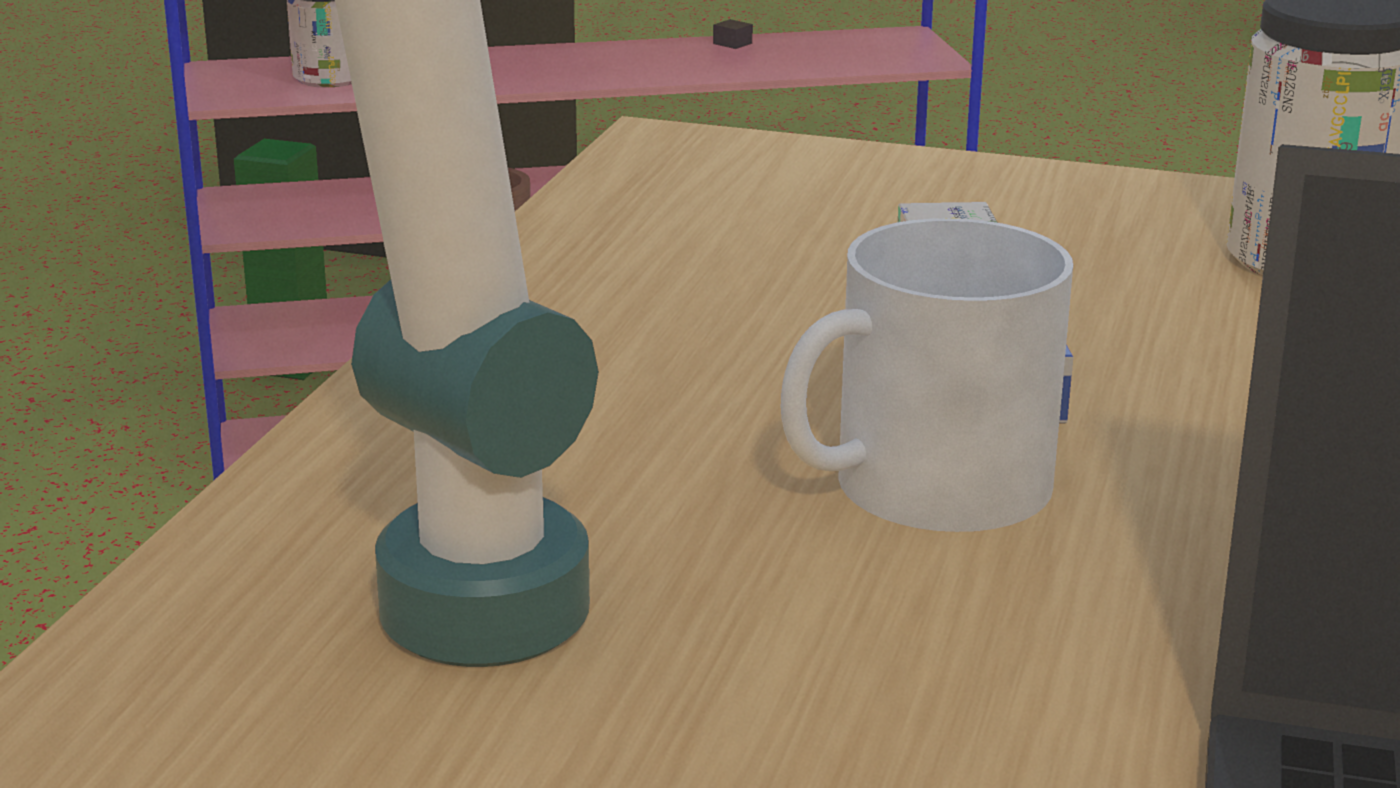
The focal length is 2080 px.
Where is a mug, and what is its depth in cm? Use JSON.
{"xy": [943, 374], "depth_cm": 79.7}
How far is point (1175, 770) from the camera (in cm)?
68.0
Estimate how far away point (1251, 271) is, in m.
1.080
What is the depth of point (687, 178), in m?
1.206
